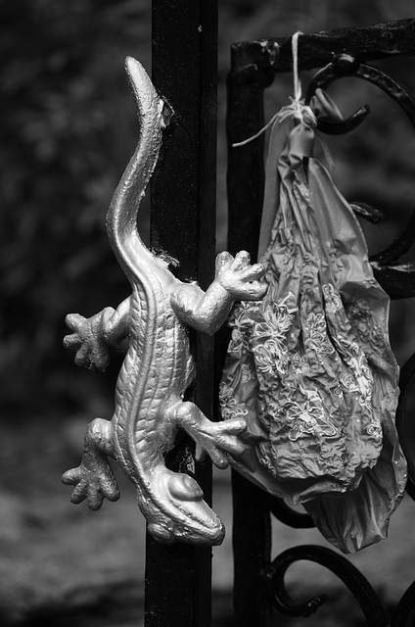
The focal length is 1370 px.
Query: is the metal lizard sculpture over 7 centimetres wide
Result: yes
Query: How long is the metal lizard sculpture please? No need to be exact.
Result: approximately 24 centimetres
